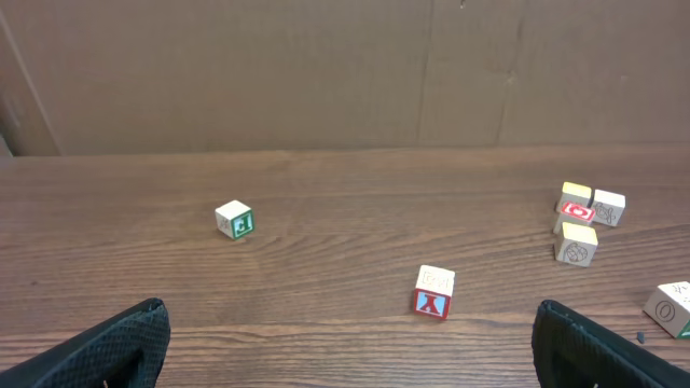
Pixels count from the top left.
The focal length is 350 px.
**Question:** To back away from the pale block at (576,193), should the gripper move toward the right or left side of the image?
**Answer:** left

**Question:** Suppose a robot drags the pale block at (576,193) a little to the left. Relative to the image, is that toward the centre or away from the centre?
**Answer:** toward the centre

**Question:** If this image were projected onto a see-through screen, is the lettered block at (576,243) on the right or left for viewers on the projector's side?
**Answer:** right

